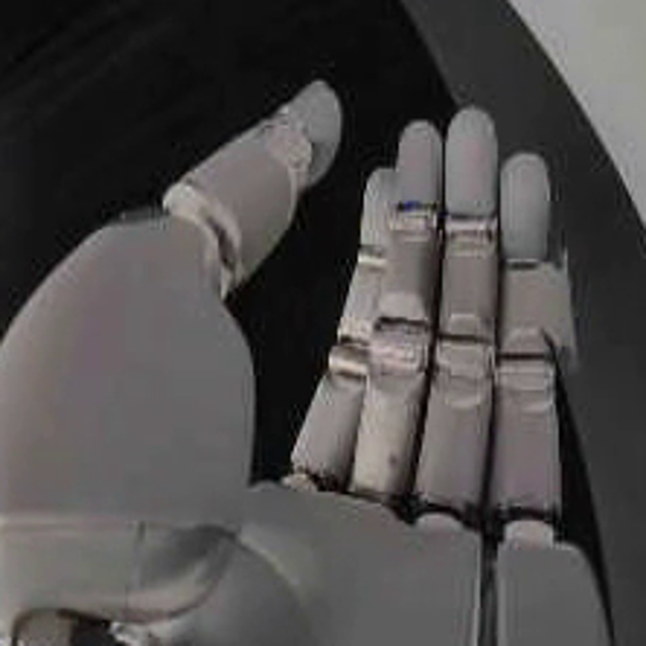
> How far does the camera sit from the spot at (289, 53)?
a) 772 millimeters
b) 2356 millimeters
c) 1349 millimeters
a
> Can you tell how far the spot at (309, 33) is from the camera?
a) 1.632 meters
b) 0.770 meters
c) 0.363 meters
b
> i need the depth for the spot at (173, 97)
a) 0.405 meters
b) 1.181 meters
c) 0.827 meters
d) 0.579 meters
c
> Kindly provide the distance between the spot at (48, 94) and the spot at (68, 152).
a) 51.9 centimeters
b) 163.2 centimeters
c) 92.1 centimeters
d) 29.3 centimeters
d
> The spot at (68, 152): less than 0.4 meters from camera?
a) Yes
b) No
b
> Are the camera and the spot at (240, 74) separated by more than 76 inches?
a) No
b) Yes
a
